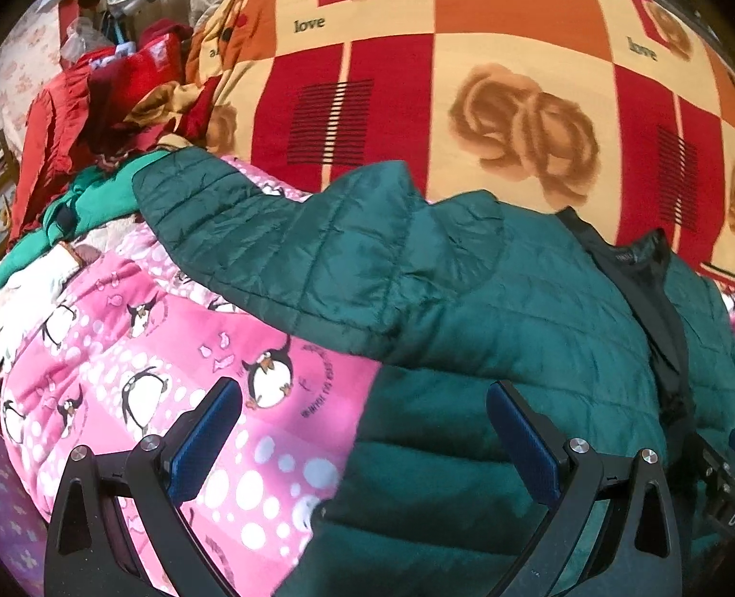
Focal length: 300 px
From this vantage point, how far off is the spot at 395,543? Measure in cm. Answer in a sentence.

The z-distance from the camera to the spot at 395,543 is 9.7 cm.

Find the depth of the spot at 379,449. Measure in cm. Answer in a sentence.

The distance from the camera to the spot at 379,449 is 13.2 cm.

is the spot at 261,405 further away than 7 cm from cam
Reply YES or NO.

YES.

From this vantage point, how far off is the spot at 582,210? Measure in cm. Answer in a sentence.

The spot at 582,210 has a depth from the camera of 28.5 cm.

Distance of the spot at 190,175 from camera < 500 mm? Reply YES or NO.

YES.

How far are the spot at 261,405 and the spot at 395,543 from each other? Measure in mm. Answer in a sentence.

The actual distance between the spot at 261,405 and the spot at 395,543 is close to 114 mm.

